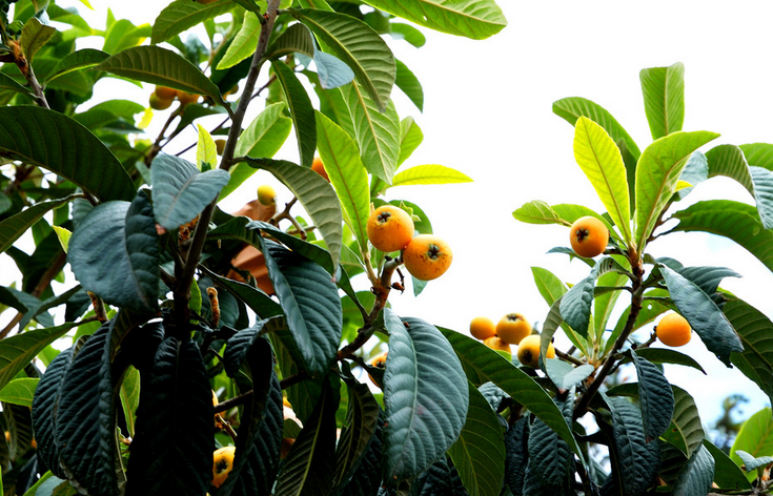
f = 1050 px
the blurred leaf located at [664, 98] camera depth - 118.4 centimeters
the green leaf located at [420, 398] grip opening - 6.0 centimeters
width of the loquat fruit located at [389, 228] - 4.1 centimeters
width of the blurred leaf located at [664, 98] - 4.5 centimeters
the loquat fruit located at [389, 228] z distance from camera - 91.0 centimeters
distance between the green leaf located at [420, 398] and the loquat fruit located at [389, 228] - 19.4 centimeters
